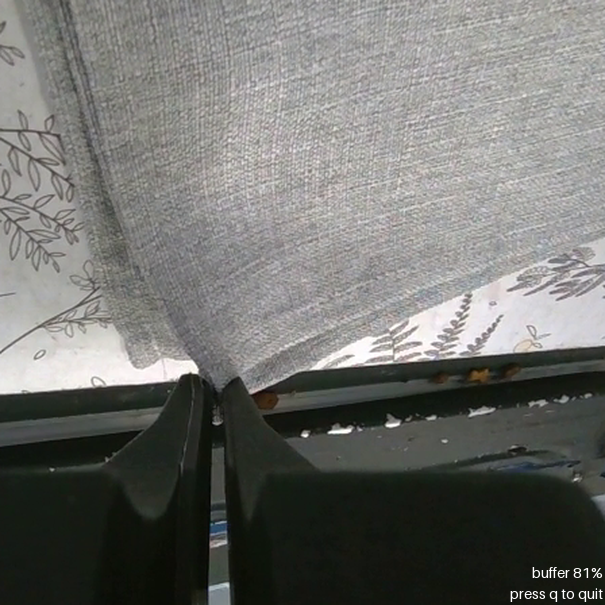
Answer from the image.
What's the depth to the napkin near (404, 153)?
About 5.7 inches
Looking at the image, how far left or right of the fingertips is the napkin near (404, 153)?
1.9 inches right
